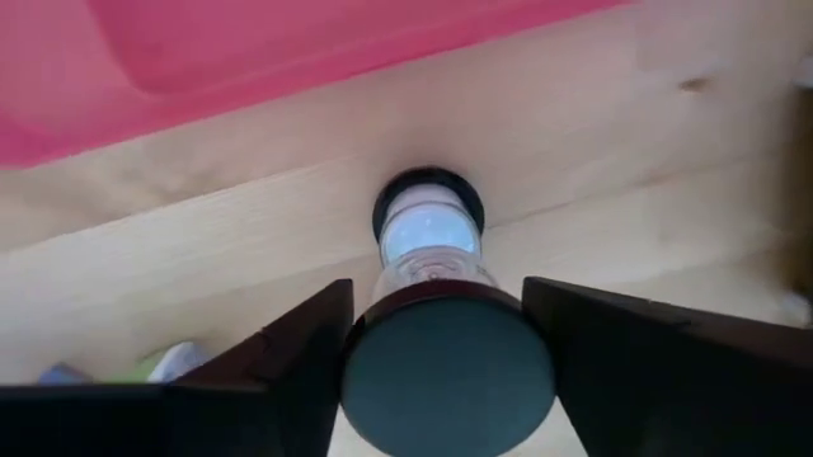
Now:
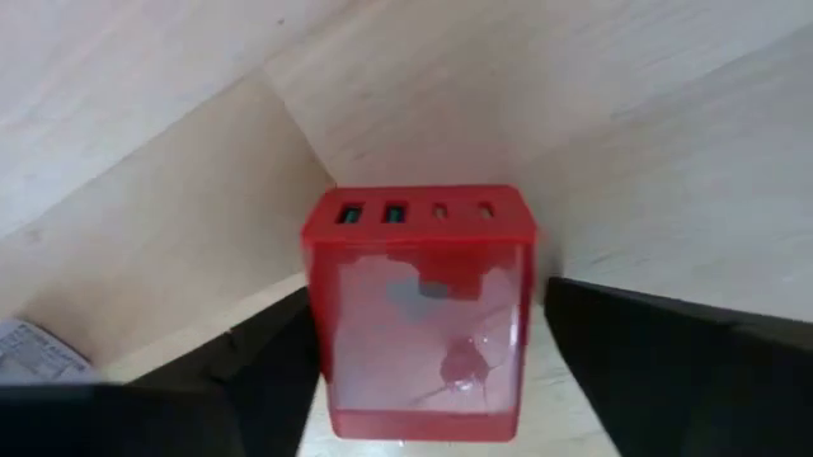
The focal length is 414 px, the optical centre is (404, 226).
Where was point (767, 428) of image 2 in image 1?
on the gripper
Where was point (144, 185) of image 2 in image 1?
[300, 275]
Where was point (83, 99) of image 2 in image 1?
[287, 229]
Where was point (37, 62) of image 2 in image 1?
[271, 208]
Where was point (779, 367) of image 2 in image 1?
on the gripper
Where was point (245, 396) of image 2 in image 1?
on the gripper
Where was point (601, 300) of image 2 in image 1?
on the gripper
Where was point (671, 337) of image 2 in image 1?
on the gripper
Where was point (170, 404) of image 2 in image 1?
on the gripper
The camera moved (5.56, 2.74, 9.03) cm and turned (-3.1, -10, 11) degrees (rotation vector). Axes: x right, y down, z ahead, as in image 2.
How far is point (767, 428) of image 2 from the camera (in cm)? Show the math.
Match in image 1: it moves with the camera, so can't triangulate
Depth ~ 4.9 cm
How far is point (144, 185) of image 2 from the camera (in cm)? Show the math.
Match in image 1: (300, 275)
Lens distortion: small
With the camera's turn undone = (300, 275) rotated by (3.1, 10, -11) degrees = (383, 263)
Shift in x = 383 - 144 = 239 px
Pixels from centre = 383 - 404 = -21 px
Depth = (focal length * move right - pixels from centre * move ahead) / shift = (414 * 5.56 - (-21) * 9.03) / 239 = (2301.84 - (-189.63)) / 239 = 2491.47 / 239 = 10.4 cm
